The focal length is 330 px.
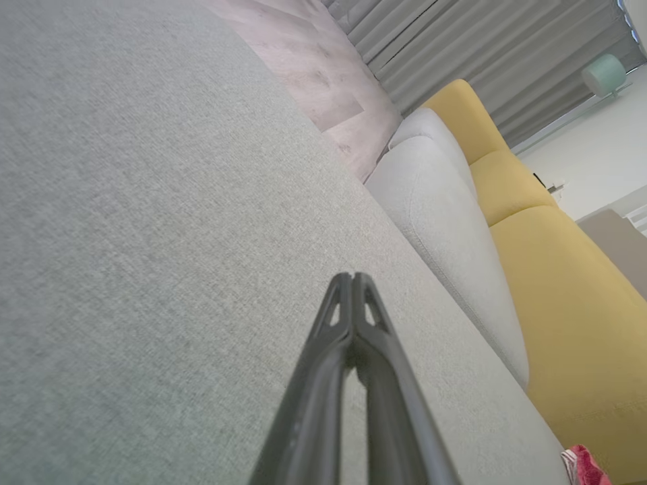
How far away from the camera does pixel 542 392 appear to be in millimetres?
741

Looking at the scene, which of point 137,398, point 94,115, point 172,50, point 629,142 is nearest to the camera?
point 137,398

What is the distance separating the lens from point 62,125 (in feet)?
0.529

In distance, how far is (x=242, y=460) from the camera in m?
0.139

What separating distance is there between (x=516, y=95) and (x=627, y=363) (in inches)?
122.55

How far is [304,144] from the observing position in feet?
1.130

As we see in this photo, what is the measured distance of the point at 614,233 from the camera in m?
1.406

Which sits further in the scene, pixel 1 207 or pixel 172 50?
pixel 172 50

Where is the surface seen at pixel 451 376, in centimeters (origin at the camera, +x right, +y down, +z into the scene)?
(12.3, 12.9, 30.1)

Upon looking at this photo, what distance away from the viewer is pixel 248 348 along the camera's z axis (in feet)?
0.548

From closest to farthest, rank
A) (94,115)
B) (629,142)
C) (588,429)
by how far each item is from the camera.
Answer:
(94,115) → (588,429) → (629,142)

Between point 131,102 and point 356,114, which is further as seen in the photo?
point 356,114

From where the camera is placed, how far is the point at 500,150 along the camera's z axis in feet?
8.067

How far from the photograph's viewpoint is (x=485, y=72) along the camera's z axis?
301.9cm

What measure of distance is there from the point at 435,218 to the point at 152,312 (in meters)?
0.664

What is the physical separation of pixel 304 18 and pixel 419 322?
2530 millimetres

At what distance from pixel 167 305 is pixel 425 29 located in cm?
363.0

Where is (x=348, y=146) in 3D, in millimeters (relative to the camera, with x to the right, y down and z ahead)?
(124, -464, 1610)

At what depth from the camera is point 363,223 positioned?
0.340 m

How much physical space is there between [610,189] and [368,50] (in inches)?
97.56

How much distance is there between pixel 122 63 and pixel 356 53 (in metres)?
3.351

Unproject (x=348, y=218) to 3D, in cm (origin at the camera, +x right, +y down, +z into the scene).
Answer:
(2.4, -2.3, 31.9)

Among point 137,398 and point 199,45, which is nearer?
point 137,398
